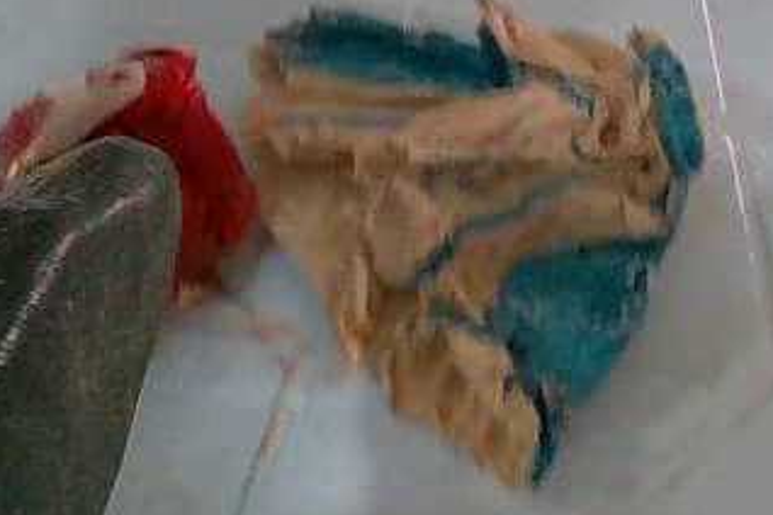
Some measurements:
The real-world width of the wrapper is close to 9.5 cm.
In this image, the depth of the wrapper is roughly 20.7 cm.
